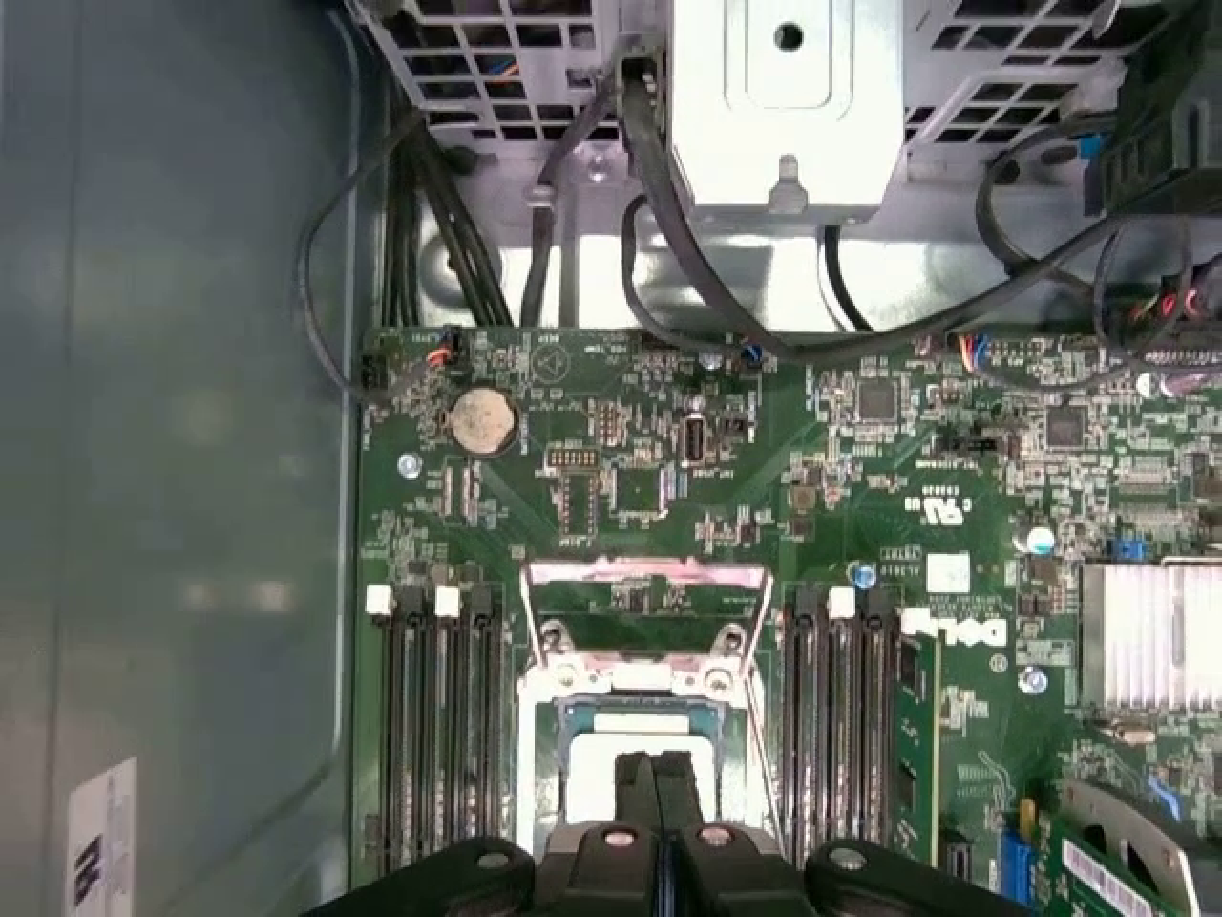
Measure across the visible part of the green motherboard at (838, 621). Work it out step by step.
Physical span ≈ 24.8 cm
Opposite edges: (360, 601), (1207, 638)
Span in pixels = sqrt((1207 - 360)^2 + (638 - 601)^2) = 848 px
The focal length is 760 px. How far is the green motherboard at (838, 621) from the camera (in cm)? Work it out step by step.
Distance from the camera = focal length * physical span / span in pixels = 760 * 24.8 / 848 = 22.2 cm
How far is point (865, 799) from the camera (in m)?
0.230
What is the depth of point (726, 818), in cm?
23.1
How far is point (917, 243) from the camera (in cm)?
25.0
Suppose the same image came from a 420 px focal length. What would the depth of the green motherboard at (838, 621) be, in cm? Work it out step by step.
Distance from the camera = focal length * physical span / span in pixels = 420 * 24.8 / 848 = 12.3 cm
